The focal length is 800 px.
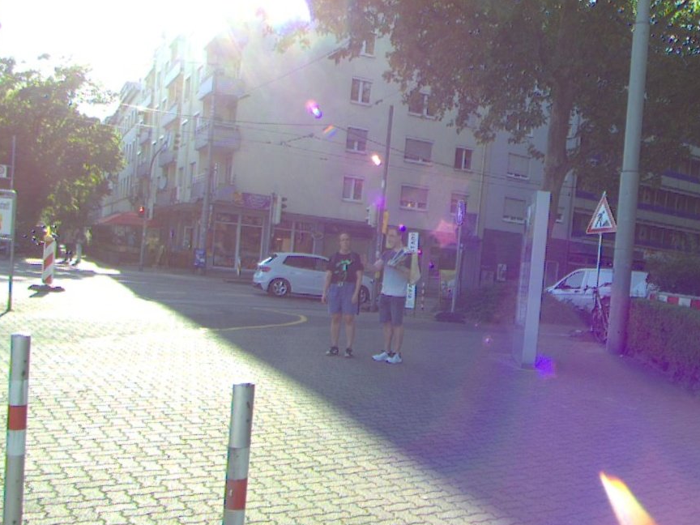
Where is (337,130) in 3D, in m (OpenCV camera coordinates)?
(-0.57, -7.24, 46.66)

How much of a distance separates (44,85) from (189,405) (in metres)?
41.4

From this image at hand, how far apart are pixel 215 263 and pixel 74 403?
124 feet

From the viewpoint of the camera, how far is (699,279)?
1350cm

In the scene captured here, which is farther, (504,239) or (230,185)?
(504,239)

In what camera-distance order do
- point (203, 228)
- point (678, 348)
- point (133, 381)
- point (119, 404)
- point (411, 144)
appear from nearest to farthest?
1. point (119, 404)
2. point (133, 381)
3. point (678, 348)
4. point (203, 228)
5. point (411, 144)

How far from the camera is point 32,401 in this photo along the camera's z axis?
695 cm

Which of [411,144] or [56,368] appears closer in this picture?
[56,368]

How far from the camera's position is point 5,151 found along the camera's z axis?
146ft

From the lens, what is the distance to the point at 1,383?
7574 millimetres

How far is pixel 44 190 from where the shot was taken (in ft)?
148

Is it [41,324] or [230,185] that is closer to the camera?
[41,324]

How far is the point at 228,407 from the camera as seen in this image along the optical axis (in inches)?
281

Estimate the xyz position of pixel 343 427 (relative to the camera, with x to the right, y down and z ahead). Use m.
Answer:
(-0.04, 1.32, 6.63)

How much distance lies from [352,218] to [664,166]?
76.7 feet

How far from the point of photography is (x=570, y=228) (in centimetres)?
5406

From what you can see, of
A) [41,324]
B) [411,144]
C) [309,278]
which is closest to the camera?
[41,324]

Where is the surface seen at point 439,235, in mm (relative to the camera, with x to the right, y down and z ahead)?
(5426, -1545, 47629)

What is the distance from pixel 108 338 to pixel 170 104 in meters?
51.2

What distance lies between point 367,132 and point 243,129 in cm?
720

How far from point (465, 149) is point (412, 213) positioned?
5.28 meters

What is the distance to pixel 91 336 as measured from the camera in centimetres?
1115

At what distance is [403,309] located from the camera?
1056 centimetres
